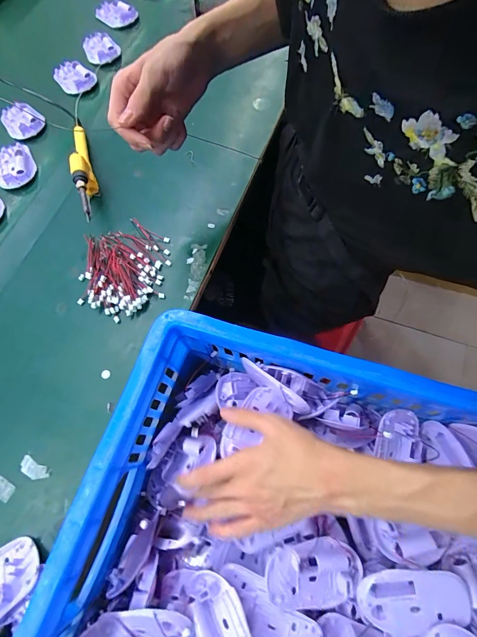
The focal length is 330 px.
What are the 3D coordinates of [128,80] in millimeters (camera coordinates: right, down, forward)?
(-107, -230, 316)

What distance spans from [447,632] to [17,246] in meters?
0.658

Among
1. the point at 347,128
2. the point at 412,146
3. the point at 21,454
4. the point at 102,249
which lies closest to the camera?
the point at 412,146

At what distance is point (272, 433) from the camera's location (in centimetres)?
32.6

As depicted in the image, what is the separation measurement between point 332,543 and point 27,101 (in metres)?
0.776

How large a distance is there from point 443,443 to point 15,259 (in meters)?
0.587

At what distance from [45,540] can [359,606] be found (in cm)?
32.1

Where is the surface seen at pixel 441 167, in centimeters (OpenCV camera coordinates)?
(13.5, -10.0, 21.8)

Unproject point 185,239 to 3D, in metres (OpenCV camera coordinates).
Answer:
(-0.075, -0.113, 0.465)

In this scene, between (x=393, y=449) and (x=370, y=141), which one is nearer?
(x=370, y=141)

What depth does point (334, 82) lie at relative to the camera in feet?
0.896

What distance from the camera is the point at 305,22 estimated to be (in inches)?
10.82

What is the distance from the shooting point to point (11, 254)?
46.6cm

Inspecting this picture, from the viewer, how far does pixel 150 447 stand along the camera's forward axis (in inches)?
15.16

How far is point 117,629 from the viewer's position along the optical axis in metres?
0.315

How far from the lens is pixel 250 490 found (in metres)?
0.309

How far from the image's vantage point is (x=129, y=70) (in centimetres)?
31.5

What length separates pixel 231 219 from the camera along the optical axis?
47.5 centimetres

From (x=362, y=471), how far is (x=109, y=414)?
28.2 cm

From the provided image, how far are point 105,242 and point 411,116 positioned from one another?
388 mm

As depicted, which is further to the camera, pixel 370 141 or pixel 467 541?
pixel 467 541

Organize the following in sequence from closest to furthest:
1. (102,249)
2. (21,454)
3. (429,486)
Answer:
(429,486) < (21,454) < (102,249)

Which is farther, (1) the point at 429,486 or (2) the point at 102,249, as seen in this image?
(2) the point at 102,249
